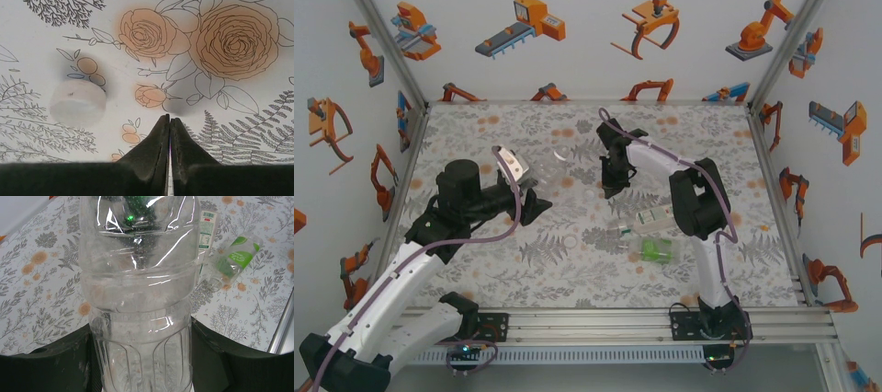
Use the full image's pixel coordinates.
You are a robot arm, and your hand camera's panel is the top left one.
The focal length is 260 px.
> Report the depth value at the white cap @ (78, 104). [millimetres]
Close to 145 mm.
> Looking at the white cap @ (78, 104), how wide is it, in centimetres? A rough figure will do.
Just about 3 cm.
